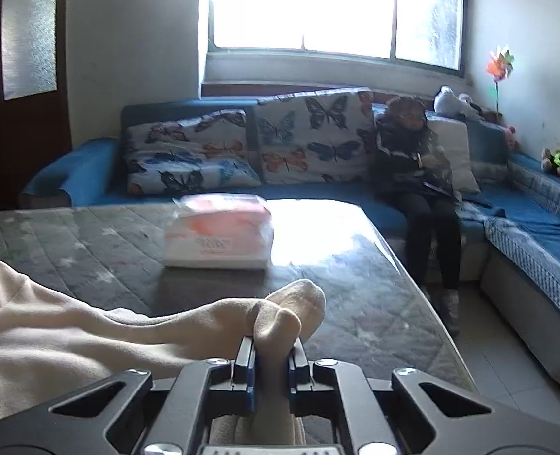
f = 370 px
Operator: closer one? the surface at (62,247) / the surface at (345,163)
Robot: the surface at (62,247)
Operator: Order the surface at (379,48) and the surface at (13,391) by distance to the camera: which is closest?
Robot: the surface at (13,391)
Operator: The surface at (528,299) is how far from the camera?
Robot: approx. 3.8 feet
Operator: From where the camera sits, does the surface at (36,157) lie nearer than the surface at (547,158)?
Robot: no
